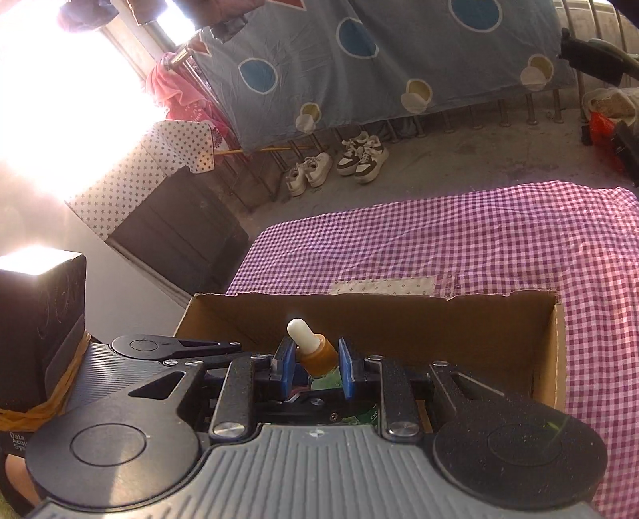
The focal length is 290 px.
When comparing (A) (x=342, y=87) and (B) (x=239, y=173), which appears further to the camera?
(B) (x=239, y=173)

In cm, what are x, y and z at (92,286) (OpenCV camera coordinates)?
(-72.6, 4.4, 76.3)

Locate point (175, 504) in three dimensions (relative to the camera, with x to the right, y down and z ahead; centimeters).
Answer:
(-2.4, 3.9, 3.5)

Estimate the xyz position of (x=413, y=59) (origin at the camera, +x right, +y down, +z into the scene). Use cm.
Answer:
(38.2, -85.5, 92.3)

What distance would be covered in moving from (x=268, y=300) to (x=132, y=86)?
75.39 inches

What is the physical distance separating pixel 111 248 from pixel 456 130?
1482 mm

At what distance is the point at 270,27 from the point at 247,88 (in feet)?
1.180

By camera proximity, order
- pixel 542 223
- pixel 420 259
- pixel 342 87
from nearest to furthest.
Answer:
pixel 542 223
pixel 420 259
pixel 342 87

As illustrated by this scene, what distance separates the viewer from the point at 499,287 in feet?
0.799

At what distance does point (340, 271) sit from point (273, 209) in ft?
3.946

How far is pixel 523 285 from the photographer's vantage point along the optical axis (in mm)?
226

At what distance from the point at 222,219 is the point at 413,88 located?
101.2 centimetres

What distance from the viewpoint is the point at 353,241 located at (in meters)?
0.403

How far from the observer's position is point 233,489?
4.1 cm

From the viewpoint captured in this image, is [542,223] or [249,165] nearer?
[542,223]

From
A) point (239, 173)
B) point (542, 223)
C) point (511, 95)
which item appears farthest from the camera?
point (239, 173)

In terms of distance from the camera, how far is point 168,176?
3.231ft

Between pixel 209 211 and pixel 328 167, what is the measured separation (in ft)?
2.065

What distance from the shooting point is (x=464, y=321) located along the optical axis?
0.152 m

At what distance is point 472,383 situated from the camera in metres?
0.074

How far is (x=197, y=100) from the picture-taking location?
135.4cm

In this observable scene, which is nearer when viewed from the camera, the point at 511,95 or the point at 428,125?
the point at 511,95

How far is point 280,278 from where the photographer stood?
45.1 centimetres
